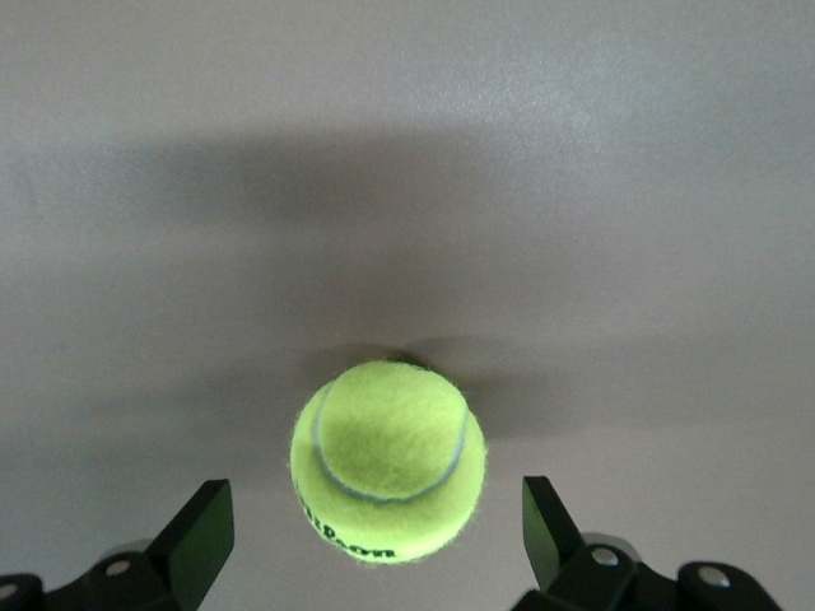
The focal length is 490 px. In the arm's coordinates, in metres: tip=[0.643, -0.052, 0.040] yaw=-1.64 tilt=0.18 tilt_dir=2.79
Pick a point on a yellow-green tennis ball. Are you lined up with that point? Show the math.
Yellow-green tennis ball: pixel (389, 457)
Spot straight below the gripper: (377, 486)
Offset right in the picture ≈ 0.005 m
Offset up in the picture ≈ 0.018 m
Picture right, in the arm's axes = (cos(yaw), sin(yaw)) = (cos(-1.64), sin(-1.64)) = (-0.069, -0.998)
Picture up, in the arm's axes = (-sin(yaw), cos(yaw)) = (0.998, -0.069)
Move = offset right * picture right + offset up * picture up = 0.005 * (-0.069, -0.998) + 0.018 * (0.998, -0.069) = (0.018, -0.006) m
Goal = tip + move = (0.643, -0.052) + (0.018, -0.006) = (0.661, -0.058) m
Distance to move = sqrt(0.018^2 + (-0.006)^2) = 0.019 m
Lined up (within 0.02 m)? 0.019 < 0.02, so yes
